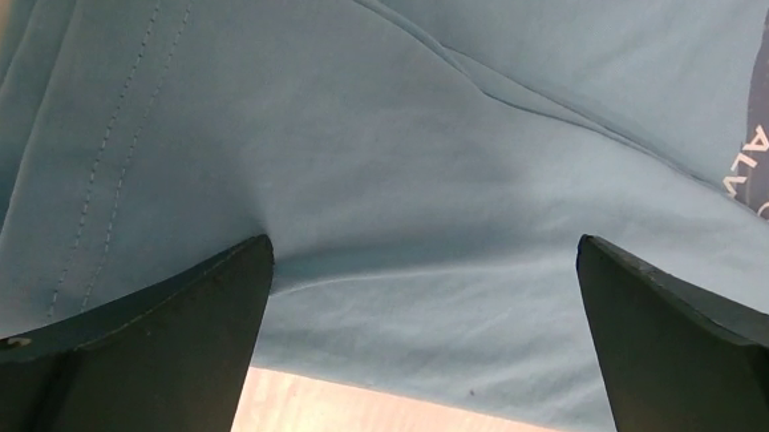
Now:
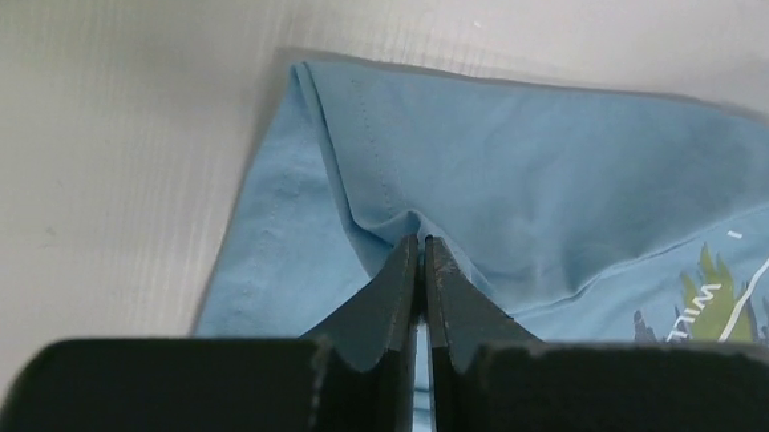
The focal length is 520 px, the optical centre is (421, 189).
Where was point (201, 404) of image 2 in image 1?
on the gripper
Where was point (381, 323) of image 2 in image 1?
on the gripper
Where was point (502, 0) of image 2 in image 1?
out of view
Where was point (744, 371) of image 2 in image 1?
on the gripper
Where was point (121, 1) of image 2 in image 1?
out of view
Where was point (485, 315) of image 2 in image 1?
on the gripper
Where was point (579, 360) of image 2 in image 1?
on the gripper
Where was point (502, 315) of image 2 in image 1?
on the gripper
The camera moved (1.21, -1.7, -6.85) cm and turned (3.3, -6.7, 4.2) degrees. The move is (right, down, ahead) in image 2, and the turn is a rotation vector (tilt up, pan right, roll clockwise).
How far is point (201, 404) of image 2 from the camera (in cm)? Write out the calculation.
Match in image 1: it moves with the camera, so can't triangulate
Estimated depth ≈ 3.1 cm
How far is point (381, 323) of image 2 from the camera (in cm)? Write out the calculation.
Match in image 1: it moves with the camera, so can't triangulate
Estimated depth ≈ 8.4 cm
